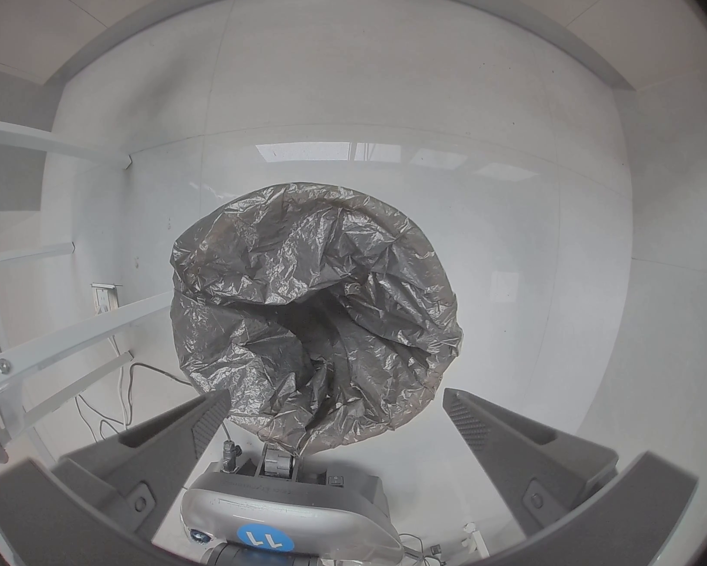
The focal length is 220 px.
- Which is the more distant of the spot at 275,271 and the spot at 354,99?
- The spot at 354,99.
- Camera distance of the spot at 241,119? Say it as you would aloud.
- Thirty-four centimetres.
- From where this photo was taken, how far away is the spot at 383,95? Say it as you would aloud.
- Thirty-five centimetres.
- Where along the depth axis is the spot at 424,421, counting from the camera? Say it as you would aloud.
- Forty-nine centimetres.
- How far away does the spot at 258,308 sit from the point where this was shot? Say it as you would aloud.
- Nineteen centimetres.
- Estimate the real-world distance between the spot at 241,119 and the spot at 354,99. Say it as you would aloud.
- Twenty-two centimetres.
- What distance separates the spot at 383,95 from the spot at 275,271? Say it as you would aloud.
- Forty-two centimetres.
